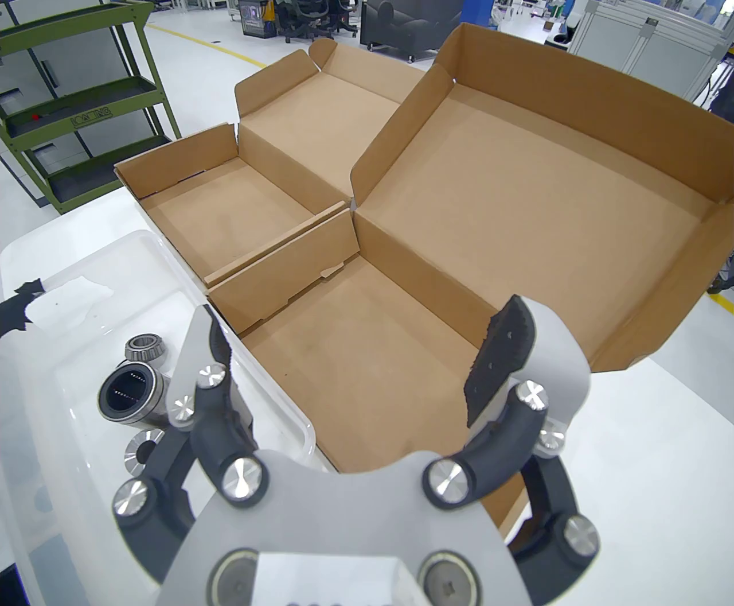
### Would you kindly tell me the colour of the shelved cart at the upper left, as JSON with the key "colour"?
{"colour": "green"}

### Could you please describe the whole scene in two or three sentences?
A two-fingered gripper is held over a white table with open, empty cardboard boxes on it. To the left, a translucent plastic bin holds a few metal bearing-like parts. Behind the table are a shelved cart, some chairs and other furniture on a pale floor.

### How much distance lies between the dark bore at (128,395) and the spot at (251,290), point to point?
The dark bore at (128,395) and the spot at (251,290) are 149 millimetres apart.

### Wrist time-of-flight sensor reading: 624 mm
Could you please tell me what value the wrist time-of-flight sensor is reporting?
The wrist time-of-flight sensor is reporting 624 mm.

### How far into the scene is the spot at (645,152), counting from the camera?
The range from the camera to the spot at (645,152) is 231 millimetres.

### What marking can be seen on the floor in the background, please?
A yellow line

